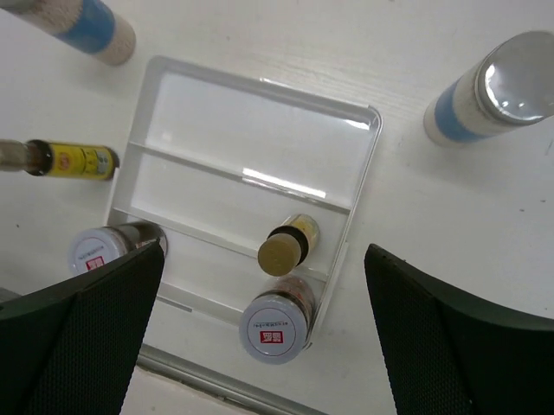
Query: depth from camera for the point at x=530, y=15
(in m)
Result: 0.342 meters.
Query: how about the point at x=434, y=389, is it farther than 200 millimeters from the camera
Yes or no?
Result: No.
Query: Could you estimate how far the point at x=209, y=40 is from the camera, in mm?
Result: 398 millimeters.
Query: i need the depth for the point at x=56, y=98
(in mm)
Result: 437 millimeters.
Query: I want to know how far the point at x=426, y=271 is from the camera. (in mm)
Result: 378 millimeters.
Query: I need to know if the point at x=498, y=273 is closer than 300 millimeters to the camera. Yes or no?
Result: No.
